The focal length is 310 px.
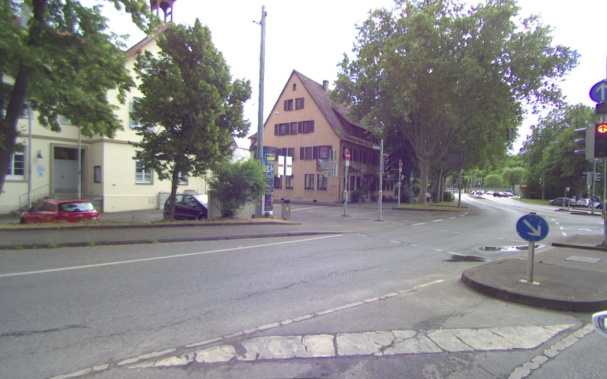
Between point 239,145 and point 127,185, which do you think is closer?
point 127,185

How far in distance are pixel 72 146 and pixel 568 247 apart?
27.3 metres

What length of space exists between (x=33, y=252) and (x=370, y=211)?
1840 centimetres

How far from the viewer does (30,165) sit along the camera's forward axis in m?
19.5

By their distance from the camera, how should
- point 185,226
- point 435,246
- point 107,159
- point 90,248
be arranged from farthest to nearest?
point 107,159, point 185,226, point 435,246, point 90,248

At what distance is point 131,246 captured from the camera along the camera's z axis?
734 centimetres

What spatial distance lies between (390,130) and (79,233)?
3333 centimetres

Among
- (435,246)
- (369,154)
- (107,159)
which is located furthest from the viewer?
(369,154)

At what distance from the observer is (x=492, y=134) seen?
31.5 meters

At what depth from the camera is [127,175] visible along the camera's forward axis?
21.5m

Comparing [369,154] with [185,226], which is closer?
[185,226]

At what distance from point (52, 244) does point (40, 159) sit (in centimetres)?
1714

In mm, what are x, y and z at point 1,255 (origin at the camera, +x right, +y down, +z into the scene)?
(-6006, 1210, 6134)

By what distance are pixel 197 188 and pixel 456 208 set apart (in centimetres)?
2178

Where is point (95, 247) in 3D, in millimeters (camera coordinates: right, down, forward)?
(-4853, 1229, 7194)

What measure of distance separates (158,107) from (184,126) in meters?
1.36

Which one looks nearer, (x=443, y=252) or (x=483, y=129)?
(x=443, y=252)

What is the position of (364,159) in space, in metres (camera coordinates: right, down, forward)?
(7.14, -3.89, 38.23)

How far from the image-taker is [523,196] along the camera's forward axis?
246 ft

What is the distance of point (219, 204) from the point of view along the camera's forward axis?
44.9 feet

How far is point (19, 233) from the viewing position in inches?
309

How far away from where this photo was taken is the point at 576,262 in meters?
6.57

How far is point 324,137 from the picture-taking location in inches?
1306
